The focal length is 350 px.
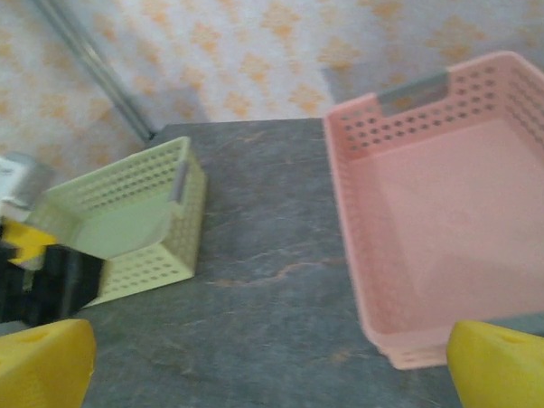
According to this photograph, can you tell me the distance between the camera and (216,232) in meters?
0.481

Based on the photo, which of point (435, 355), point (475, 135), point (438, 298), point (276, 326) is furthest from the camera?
point (475, 135)

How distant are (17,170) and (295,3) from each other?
1.216 feet

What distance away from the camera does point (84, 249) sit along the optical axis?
57.6 cm

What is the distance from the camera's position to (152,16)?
0.570 m

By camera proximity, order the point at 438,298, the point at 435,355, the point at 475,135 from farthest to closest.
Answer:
1. the point at 475,135
2. the point at 438,298
3. the point at 435,355

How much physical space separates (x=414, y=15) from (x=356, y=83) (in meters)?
0.116

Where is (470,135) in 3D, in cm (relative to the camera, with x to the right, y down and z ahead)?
(23.5, -8.1, 41.6)

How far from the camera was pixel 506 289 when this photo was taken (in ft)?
0.961

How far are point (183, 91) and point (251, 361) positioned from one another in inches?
20.54

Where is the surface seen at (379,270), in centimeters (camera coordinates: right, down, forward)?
(10.6, 6.6, 34.7)

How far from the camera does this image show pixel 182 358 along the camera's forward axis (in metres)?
0.372

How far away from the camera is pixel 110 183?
57.5cm

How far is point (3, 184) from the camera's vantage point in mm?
274

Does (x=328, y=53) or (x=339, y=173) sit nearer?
(x=339, y=173)

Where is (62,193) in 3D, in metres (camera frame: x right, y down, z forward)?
(-0.350, -0.018, 0.586)

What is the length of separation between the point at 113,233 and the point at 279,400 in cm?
39.7

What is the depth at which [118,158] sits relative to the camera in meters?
0.782

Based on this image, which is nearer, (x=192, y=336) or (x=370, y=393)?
(x=370, y=393)

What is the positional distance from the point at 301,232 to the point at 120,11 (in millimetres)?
493

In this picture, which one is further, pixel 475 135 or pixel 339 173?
pixel 475 135

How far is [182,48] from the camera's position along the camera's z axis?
595 mm

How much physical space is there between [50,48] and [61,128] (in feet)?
0.480
